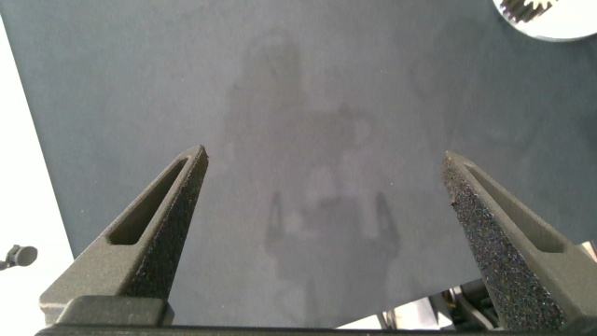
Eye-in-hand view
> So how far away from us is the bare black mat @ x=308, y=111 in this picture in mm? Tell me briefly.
Maybe 324 mm.
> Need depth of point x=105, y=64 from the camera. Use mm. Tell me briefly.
Approximately 345 mm.
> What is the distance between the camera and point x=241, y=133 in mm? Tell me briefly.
Maybe 328 mm.
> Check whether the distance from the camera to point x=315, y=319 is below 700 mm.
Yes
